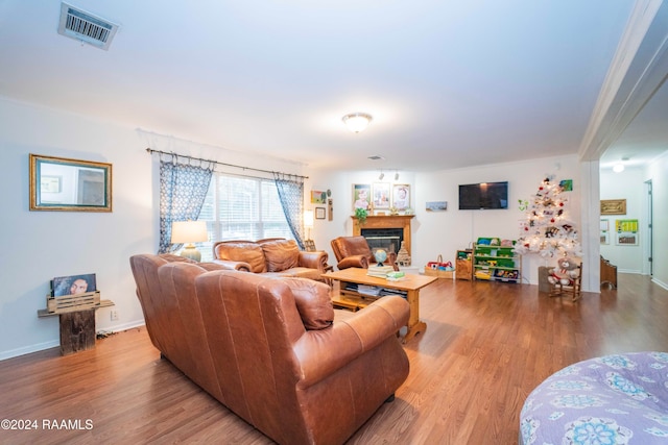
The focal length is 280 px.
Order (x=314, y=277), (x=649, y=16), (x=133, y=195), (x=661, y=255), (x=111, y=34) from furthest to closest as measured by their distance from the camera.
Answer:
(x=661, y=255) > (x=314, y=277) > (x=133, y=195) > (x=111, y=34) > (x=649, y=16)

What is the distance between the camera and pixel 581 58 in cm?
207

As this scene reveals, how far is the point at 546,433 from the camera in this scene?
110 centimetres

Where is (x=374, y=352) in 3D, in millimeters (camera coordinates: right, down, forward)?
(241, 782, 1704)

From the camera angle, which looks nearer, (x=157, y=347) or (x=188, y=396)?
(x=188, y=396)

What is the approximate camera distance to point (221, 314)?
1.50 meters

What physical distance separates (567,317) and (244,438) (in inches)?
156

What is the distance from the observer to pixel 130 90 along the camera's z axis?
253 centimetres

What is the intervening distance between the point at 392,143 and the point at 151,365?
3903 mm

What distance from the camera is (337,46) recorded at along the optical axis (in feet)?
6.27

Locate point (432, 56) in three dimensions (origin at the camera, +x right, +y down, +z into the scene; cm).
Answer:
(71, -119, 204)

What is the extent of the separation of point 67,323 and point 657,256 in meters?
9.27

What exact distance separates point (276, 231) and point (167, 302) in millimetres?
3303

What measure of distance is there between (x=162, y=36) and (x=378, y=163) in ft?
14.2

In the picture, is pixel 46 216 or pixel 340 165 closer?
pixel 46 216

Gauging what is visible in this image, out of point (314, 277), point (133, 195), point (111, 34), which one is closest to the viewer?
point (111, 34)

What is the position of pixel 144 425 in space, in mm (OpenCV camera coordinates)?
(-1165, 1252, 1749)

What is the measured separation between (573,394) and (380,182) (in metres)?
5.76

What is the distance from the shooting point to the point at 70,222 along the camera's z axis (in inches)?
121

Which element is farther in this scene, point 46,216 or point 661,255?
point 661,255

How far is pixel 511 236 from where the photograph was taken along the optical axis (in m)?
5.70

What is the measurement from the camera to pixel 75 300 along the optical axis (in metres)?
2.85

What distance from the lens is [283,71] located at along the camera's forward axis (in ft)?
7.29
